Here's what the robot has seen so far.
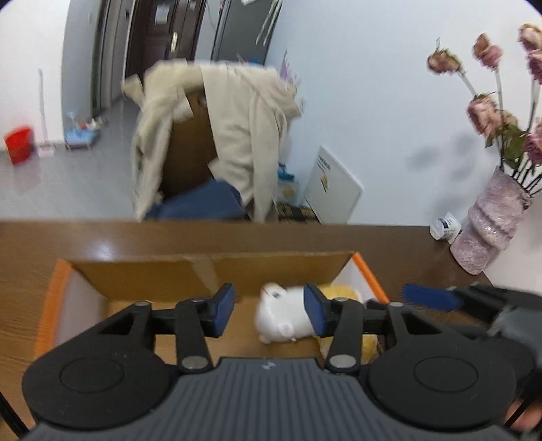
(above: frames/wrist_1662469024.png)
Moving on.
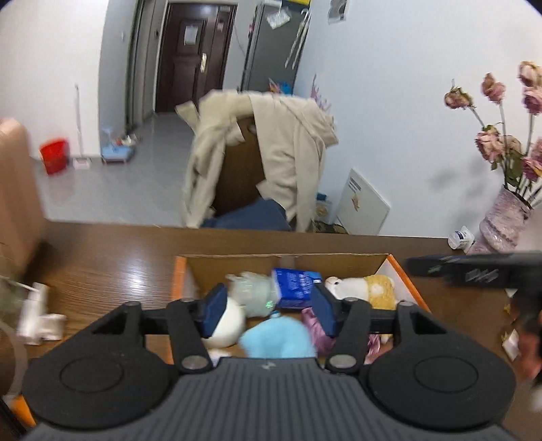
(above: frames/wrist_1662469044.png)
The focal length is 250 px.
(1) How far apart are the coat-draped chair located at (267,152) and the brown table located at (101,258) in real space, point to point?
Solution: 69.6 centimeters.
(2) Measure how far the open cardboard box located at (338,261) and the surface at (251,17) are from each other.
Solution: 442.6 centimeters.
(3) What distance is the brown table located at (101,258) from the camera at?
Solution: 35.3 centimeters.
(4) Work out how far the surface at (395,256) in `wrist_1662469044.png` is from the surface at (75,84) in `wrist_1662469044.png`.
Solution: 279.1 centimeters.
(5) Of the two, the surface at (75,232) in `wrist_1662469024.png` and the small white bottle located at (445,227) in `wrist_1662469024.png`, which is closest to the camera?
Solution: The surface at (75,232) in `wrist_1662469024.png`.
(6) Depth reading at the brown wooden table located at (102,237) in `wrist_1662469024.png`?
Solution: 30.8 centimeters.
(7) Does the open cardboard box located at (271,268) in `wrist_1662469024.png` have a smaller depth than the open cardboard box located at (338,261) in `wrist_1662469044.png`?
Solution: Yes.
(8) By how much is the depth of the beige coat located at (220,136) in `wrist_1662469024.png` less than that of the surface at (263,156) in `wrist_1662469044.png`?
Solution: 13.7 centimeters.
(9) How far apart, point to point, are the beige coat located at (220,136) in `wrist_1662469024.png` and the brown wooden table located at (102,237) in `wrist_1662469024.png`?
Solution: 56.4 centimeters.
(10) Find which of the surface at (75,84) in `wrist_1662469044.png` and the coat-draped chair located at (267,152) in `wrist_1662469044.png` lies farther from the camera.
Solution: The surface at (75,84) in `wrist_1662469044.png`.
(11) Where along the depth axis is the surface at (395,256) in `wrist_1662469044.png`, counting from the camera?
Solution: 51.1 centimeters.
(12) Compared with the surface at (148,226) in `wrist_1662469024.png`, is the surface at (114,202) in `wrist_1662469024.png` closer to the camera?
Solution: No.
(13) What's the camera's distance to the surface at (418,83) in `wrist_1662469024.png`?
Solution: 65.7 centimeters.
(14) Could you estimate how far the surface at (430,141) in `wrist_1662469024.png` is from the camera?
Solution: 65.6 centimeters.
